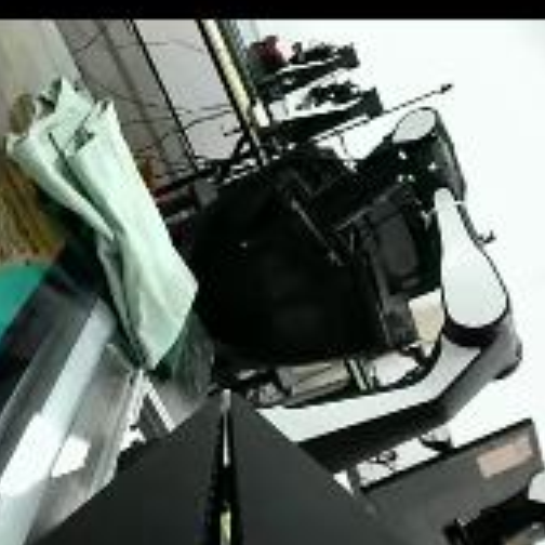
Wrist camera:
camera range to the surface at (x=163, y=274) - 40.9 inches.
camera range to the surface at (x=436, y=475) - 68.0 inches.
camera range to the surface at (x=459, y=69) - 209.9 inches.
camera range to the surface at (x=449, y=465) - 67.7 inches.
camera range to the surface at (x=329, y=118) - 116.7 inches.
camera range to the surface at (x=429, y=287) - 71.8 inches.
